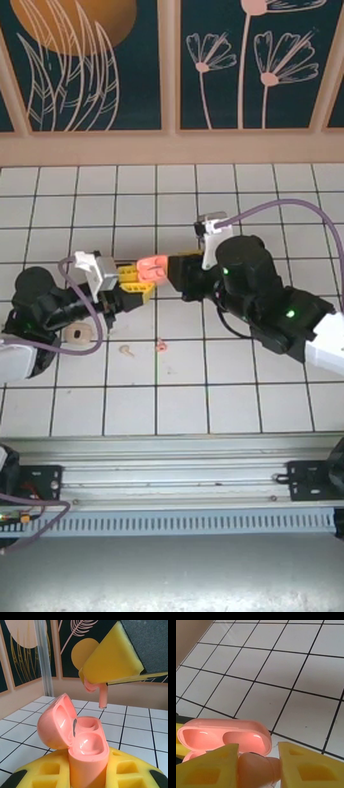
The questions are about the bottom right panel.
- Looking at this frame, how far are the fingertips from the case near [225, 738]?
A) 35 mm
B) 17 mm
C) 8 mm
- A) 35 mm
